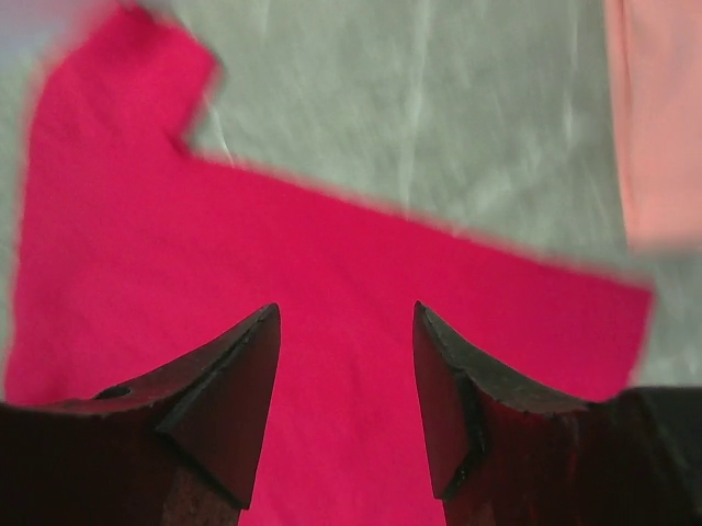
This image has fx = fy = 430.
the red cloth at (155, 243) observed depth: 42.1 centimeters
TCP lateral offset to the red cloth: 19.7 centimeters to the left
